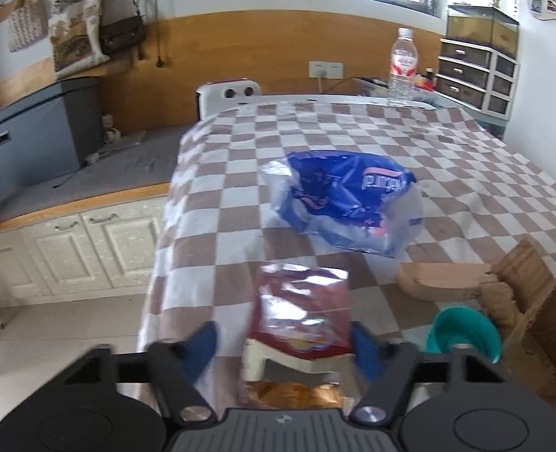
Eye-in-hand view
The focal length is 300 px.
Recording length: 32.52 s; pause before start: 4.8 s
- Which is farther out, the red snack wrapper at pixel 304,314 or the checkered tablecloth at pixel 224,191?
- Probably the checkered tablecloth.
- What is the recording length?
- 32.52 s
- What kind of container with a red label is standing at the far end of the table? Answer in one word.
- Bottle
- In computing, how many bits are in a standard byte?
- Eight bits
- The torn cardboard box at pixel 522,306 is how far from the camera?
- It's 0.133 m away.
- Of the two, the teal bowl at pixel 462,334 and the spot at pixel 504,396, which is closest to the camera?
- It's the spot at pixel 504,396.
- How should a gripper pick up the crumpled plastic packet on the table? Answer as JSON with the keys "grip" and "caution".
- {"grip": "pinch a raised fold gently", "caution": "avoid squeezing hard, as the thin plastic may slip or tear"}
- Estimate, in the real 3D scene, the distance from the crumpled blue plastic bag at pixel 347,203 to the checkered tablecloth at pixel 224,191.
- It's about 0.135 m.
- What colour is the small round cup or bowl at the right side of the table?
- Teal green
